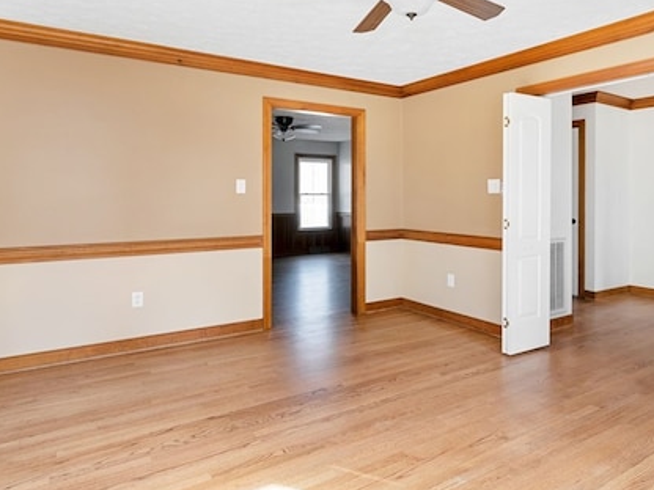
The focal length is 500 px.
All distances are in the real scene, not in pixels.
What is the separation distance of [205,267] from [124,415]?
64.1 inches

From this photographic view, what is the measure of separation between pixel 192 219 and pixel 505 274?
2.64 meters

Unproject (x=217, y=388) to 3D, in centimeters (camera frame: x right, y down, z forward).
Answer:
(-69, 92, 336)

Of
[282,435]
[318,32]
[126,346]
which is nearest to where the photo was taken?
[282,435]

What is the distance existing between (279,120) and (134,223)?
395 centimetres

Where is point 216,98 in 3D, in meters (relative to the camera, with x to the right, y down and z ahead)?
(-0.96, -1.29, 4.39)

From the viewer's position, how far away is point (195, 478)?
233 centimetres

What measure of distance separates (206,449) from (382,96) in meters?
3.93

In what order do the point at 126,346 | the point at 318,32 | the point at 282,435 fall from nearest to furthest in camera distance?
the point at 282,435 → the point at 318,32 → the point at 126,346

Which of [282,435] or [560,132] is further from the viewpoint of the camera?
[560,132]

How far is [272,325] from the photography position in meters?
4.89

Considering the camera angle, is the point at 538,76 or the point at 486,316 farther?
the point at 486,316

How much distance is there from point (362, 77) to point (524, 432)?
11.8 feet

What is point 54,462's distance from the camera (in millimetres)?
2525

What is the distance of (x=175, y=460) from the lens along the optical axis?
2489 mm

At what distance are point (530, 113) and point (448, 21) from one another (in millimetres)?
1063

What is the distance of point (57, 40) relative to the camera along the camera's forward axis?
370cm

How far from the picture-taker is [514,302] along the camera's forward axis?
385 cm

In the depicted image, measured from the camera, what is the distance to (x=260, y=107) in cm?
460

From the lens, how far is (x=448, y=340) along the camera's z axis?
4335 mm

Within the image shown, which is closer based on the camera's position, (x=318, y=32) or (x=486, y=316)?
(x=318, y=32)

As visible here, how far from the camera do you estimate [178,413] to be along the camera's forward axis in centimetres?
301

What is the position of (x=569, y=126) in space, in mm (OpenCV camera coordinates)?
(2407, -1177, 4683)
